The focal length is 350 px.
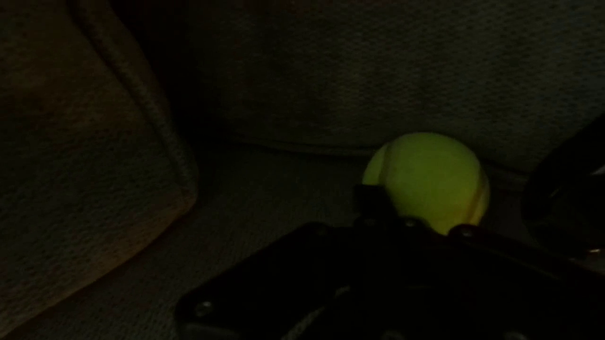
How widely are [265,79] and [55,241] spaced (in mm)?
124

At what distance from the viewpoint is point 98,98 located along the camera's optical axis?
0.144m

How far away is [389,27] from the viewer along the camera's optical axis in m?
0.156

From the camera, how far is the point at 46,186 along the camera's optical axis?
132 millimetres

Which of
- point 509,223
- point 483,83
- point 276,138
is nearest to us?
point 483,83

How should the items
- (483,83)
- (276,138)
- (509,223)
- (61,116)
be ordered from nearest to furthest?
(61,116) → (483,83) → (509,223) → (276,138)

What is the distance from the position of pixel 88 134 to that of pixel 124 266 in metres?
0.075

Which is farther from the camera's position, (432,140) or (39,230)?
(432,140)

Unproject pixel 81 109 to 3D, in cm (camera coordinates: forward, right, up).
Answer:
(13.7, -8.8, 2.5)

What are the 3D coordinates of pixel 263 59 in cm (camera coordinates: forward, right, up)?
(18.4, -2.2, 6.0)

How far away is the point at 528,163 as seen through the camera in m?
0.170

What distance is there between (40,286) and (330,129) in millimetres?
153

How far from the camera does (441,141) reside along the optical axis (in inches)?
6.50

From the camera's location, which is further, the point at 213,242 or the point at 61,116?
the point at 213,242

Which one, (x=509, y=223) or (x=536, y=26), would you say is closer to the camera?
(x=536, y=26)

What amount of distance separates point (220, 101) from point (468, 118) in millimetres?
137

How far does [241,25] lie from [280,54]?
0.025 meters

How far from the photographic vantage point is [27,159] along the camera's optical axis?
12.3 cm

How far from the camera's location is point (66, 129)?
5.24 inches

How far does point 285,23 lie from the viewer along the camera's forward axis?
0.169m

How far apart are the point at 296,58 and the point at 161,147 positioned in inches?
3.21

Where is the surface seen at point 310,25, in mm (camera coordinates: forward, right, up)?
(166, 3, 70)

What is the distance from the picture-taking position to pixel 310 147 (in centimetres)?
21.5
